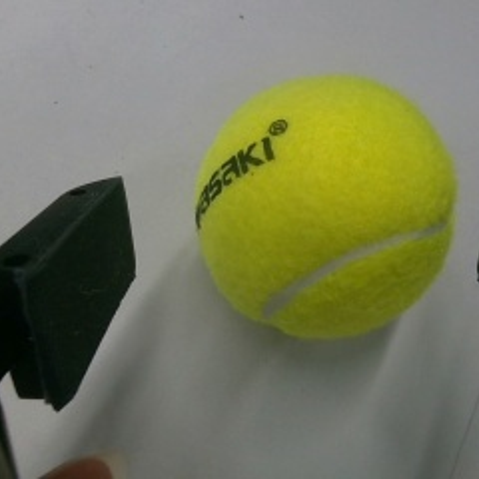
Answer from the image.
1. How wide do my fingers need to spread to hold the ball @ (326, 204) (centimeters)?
5.8 centimeters.
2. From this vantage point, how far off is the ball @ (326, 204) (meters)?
0.083 meters.
